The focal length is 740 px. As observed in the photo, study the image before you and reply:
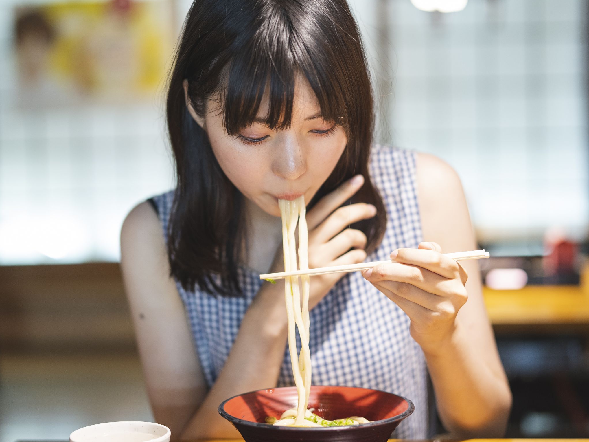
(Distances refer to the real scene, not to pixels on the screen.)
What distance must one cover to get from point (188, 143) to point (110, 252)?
4.79 metres

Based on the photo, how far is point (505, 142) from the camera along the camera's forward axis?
5784 millimetres

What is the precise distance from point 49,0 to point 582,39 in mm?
4146

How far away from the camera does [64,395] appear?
14.7 feet

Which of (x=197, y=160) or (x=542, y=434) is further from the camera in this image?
(x=542, y=434)

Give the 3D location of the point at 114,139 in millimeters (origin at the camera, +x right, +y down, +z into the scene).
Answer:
(-1437, -652, 5858)

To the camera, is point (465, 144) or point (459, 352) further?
point (465, 144)

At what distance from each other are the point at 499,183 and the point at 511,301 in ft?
10.9

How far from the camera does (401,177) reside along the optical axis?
1438 millimetres

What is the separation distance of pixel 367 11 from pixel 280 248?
475cm

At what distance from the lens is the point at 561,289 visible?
2.84 m

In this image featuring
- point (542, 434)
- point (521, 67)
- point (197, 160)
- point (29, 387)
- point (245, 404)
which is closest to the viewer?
point (245, 404)

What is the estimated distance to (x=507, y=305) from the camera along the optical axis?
255 centimetres

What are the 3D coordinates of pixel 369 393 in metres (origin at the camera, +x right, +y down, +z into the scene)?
(0.10, 0.24, 1.04)

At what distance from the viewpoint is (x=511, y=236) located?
5602 mm

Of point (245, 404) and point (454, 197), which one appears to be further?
point (454, 197)

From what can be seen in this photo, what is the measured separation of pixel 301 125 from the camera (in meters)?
1.02

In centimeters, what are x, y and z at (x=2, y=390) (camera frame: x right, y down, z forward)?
(-184, 107, 465)

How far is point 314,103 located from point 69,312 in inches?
201

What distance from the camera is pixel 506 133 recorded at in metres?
5.78

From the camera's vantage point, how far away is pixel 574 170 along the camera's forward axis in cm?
572

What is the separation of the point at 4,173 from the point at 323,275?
5.27 metres

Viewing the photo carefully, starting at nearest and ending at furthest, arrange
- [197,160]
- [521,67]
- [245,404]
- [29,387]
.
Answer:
1. [245,404]
2. [197,160]
3. [29,387]
4. [521,67]
